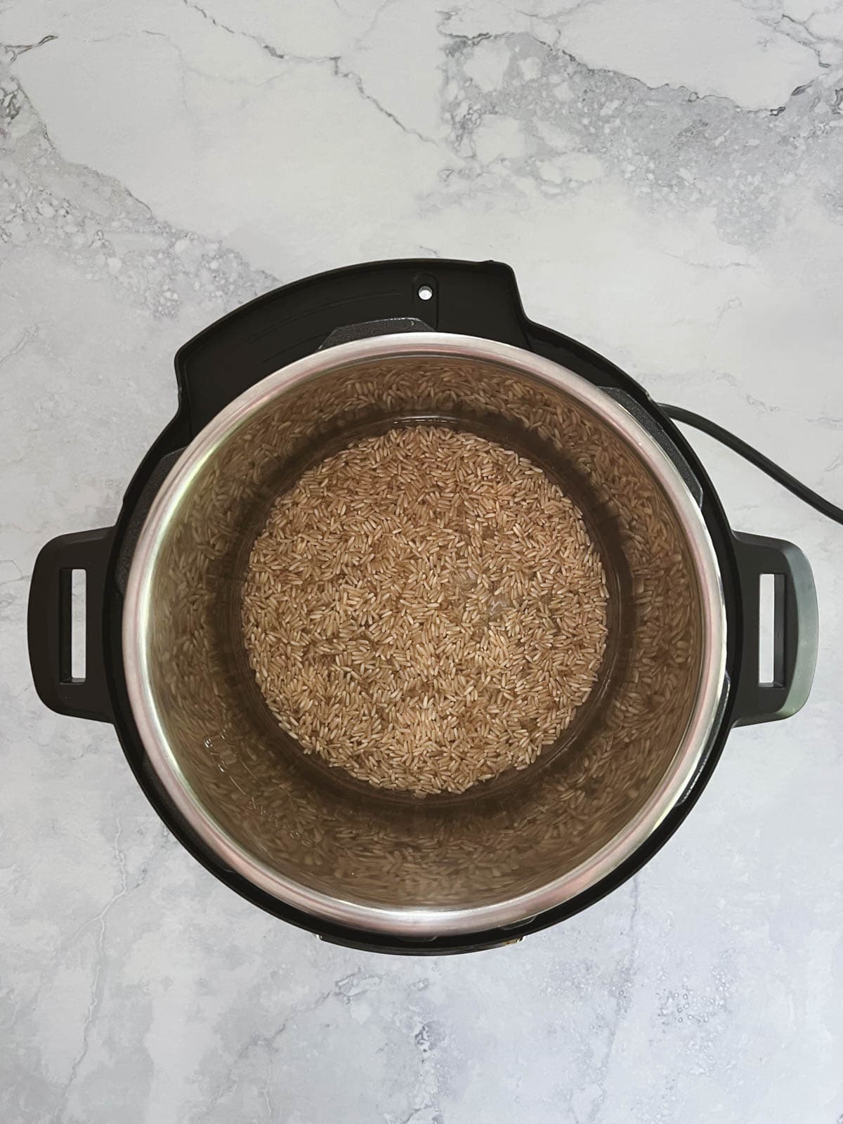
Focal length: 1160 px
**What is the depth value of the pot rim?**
19.0 inches

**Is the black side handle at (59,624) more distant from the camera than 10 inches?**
Yes

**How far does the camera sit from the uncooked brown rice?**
23.3 inches

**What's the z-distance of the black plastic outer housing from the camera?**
20.4 inches

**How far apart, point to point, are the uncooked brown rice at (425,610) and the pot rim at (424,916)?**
6.5 inches

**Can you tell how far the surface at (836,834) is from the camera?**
24.7 inches

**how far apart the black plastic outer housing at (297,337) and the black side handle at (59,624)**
6.5 inches

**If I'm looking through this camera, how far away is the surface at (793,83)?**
24.1 inches

